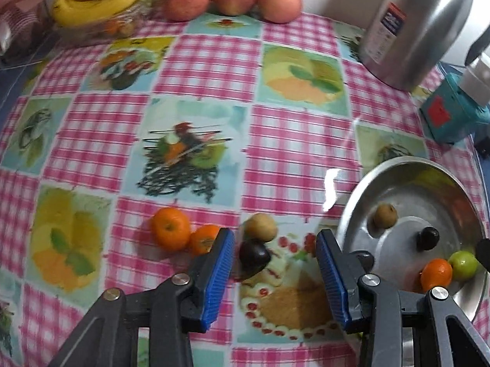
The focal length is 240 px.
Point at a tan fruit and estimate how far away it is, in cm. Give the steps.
Pixel: (261, 227)
Edge pixels: (244, 223), (278, 230)
Apparent span = √((278 − 244)² + (230 − 223)²) = 35 px
Real span ≈ 2.9 cm
Distance = focal length × real span / apparent span = 240 × 2.9 / 35 = 19.9 cm
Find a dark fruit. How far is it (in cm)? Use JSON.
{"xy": [253, 255], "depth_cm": 18.1}
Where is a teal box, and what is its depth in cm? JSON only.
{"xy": [452, 115], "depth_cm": 25.4}
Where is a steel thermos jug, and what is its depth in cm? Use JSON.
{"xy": [420, 22], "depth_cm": 22.5}
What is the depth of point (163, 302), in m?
0.06
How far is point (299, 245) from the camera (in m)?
0.21
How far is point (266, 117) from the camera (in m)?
0.26
